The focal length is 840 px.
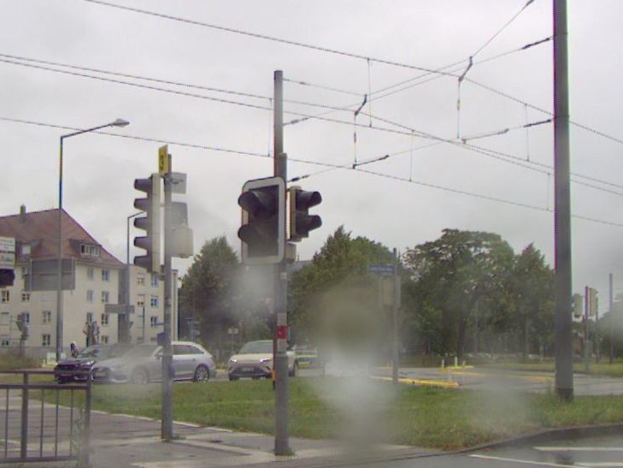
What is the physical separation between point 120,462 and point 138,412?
663 cm

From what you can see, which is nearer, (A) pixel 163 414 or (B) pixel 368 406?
(A) pixel 163 414

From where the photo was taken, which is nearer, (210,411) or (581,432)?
(581,432)

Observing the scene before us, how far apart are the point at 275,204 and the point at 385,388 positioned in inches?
522

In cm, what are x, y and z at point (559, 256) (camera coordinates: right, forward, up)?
(477, 1811, -49)

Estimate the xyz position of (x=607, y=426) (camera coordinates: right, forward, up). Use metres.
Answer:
(4.14, 12.97, -2.69)

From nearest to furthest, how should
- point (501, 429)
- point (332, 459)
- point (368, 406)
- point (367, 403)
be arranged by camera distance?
point (332, 459) → point (501, 429) → point (368, 406) → point (367, 403)

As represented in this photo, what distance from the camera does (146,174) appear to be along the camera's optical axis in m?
11.9

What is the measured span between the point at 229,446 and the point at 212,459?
4.20 ft

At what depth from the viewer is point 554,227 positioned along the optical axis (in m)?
18.2

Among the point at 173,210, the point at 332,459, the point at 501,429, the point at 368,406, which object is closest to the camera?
the point at 332,459

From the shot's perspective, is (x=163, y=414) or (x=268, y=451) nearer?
(x=268, y=451)

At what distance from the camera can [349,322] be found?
266 feet

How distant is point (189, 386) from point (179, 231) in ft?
34.9

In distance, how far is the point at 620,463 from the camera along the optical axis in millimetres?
9704

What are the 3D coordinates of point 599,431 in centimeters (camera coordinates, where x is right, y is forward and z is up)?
(396, 1269, -270)

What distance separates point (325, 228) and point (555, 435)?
6873 cm

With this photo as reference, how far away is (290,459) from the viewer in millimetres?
9320

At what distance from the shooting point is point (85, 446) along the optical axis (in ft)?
31.8

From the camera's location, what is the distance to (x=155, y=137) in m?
12.4

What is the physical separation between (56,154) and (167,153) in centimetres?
2253

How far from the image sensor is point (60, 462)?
26.2ft

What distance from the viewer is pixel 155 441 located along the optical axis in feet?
34.7
